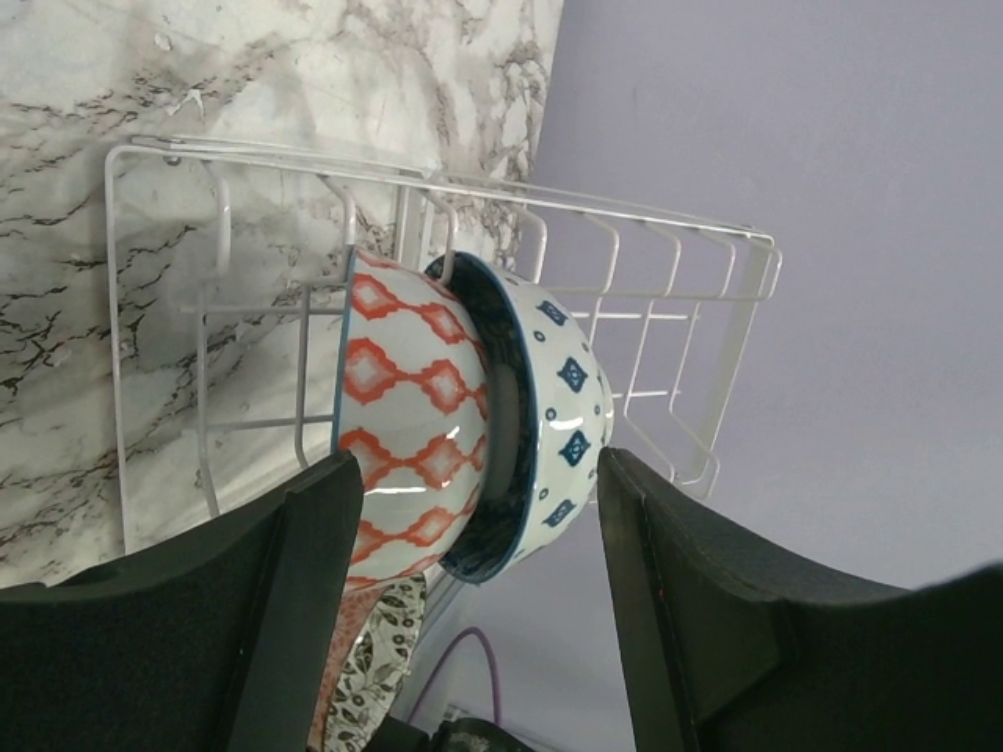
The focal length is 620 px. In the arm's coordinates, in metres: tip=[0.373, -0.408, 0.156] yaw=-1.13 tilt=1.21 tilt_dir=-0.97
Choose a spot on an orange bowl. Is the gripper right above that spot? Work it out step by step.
Orange bowl: at (411, 423)
Where the gripper would land: (389, 435)
Error right in the picture ≈ 0.005 m
Error up in the picture ≈ 0.000 m
Picture right, in the arm's axes = (cos(yaw), sin(yaw)) = (cos(-1.13), sin(-1.13)) = (0.427, -0.904)
Picture up, in the arm's axes = (-sin(yaw), cos(yaw)) = (0.904, 0.427)
Move = error right * picture right + error up * picture up = 0.005 * (0.427, -0.904) + 0.000 * (0.904, 0.427) = (0.002, -0.005) m
New position = tip + move = (0.373, -0.408) + (0.002, -0.005) = (0.375, -0.413) m
Length of the move = sqrt(0.002^2 + (-0.005)^2) = 0.005 m
Lined up (within 0.02 m)? 0.005 < 0.02, so yes
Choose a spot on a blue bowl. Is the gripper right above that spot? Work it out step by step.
Blue bowl: at (557, 411)
Where the gripper would land: (389, 435)
Error right in the picture ≈ 0.037 m
Error up in the picture ≈ -0.014 m, ignoring height (the point only appears above the landing spot because of the viewpoint)
Picture right, in the arm's axes = (cos(yaw), sin(yaw)) = (cos(-1.13), sin(-1.13)) = (0.427, -0.904)
Picture up, in the arm's axes = (-sin(yaw), cos(yaw)) = (0.904, 0.427)
Move = error right * picture right + error up * picture up = 0.037 * (0.427, -0.904) + (-0.014) * (0.904, 0.427) = (0.003, -0.039) m
New position = tip + move = (0.373, -0.408) + (0.003, -0.039) = (0.376, -0.447) m
Length of the move = sqrt(0.003^2 + (-0.039)^2) = 0.039 m
Lined up (within 0.02 m)? 0.039 >= 0.02, so no
